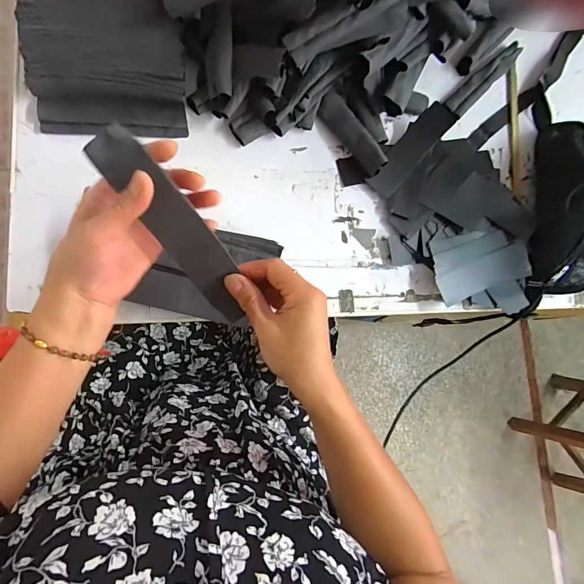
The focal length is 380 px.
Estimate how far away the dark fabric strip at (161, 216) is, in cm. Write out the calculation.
Endpoints: (96, 135), (245, 315)
Physical span ≈ 19.5 cm
Span in pixels = √((245 - 96)² + (315 - 135)²) = 234 px
Depth = focal length × physical span / span in pixels = 380 × 19.5 / 234 = 31.7 cm
